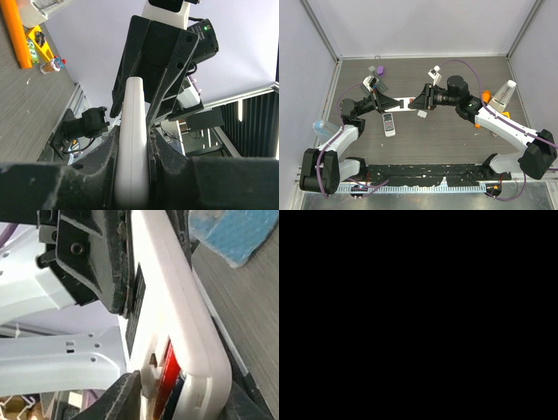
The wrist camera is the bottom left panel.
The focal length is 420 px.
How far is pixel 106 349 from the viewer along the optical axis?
47.4 cm

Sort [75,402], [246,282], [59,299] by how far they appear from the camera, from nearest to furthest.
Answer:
[59,299] < [246,282] < [75,402]

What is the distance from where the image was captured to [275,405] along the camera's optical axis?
0.463 meters

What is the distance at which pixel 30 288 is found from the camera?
358 millimetres

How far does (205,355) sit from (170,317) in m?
0.018

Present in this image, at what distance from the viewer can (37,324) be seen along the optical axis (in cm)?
79.7

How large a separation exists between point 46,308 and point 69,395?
578mm

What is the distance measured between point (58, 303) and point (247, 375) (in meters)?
0.266

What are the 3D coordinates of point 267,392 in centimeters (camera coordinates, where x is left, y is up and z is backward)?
(-15.3, -9.2, -47.8)

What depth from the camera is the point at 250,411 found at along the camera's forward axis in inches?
4.02

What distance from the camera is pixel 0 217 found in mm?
315

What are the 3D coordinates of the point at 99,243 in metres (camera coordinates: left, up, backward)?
(0.017, 0.031, -0.188)

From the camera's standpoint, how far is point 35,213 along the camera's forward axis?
313 mm

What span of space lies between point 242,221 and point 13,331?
451 millimetres

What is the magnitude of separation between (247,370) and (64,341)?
0.228 meters

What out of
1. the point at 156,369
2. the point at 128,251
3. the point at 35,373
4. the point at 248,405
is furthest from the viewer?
the point at 35,373

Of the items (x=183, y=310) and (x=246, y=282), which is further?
(x=246, y=282)

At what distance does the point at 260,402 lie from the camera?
0.484 metres

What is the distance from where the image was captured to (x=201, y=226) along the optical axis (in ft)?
1.748

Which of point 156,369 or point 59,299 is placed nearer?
point 156,369

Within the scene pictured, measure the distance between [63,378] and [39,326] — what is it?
35.5 cm

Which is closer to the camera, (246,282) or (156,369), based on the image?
(156,369)

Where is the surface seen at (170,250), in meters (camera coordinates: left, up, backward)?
(-0.011, 0.023, -0.150)
